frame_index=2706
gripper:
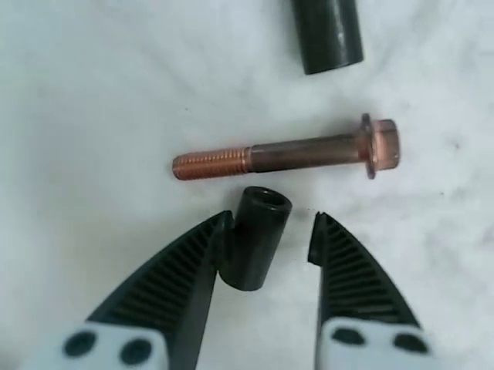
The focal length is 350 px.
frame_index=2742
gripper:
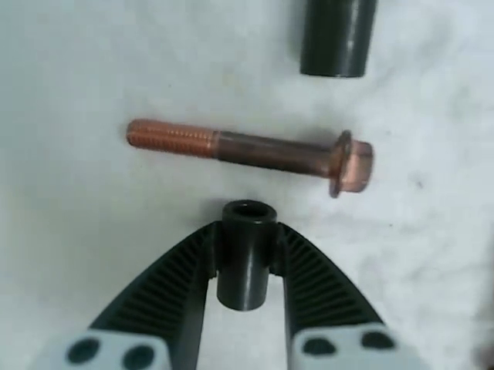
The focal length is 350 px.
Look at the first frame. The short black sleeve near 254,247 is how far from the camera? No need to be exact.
Close to 0.12 m.
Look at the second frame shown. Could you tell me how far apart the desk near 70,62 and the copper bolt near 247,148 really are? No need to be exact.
Around 0.07 m, point to point.
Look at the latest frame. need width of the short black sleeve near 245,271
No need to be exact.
Just about 0.02 m.
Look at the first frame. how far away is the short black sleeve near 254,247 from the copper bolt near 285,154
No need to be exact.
~0.03 m
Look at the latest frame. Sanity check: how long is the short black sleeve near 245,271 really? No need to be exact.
My estimate is 0.04 m.
